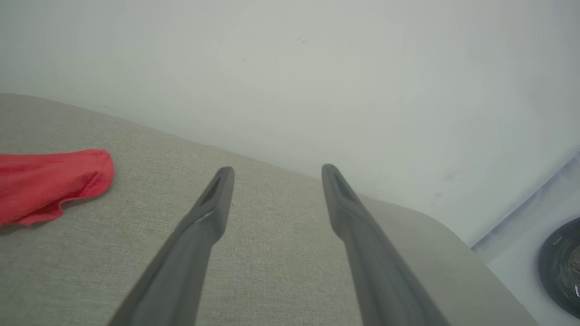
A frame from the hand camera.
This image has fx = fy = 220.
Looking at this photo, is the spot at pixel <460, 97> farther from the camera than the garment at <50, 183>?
Yes

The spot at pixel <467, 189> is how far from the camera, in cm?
87.9 cm

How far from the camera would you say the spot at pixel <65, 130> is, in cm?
30.2 cm

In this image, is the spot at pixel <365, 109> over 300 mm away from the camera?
Yes

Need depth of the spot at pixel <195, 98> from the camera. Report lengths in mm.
540 mm

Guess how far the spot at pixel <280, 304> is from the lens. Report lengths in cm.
22.4 cm

